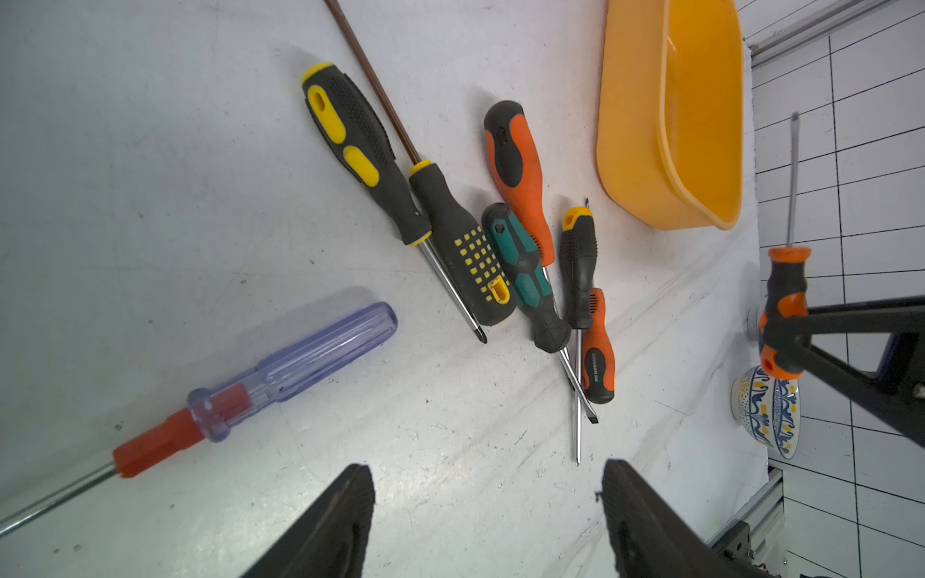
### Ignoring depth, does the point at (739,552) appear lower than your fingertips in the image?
yes

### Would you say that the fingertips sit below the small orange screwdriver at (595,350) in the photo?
yes

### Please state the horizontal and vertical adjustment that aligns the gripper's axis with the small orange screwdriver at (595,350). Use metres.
right 0.092 m; down 0.062 m

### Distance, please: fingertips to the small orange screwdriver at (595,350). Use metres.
0.177 m

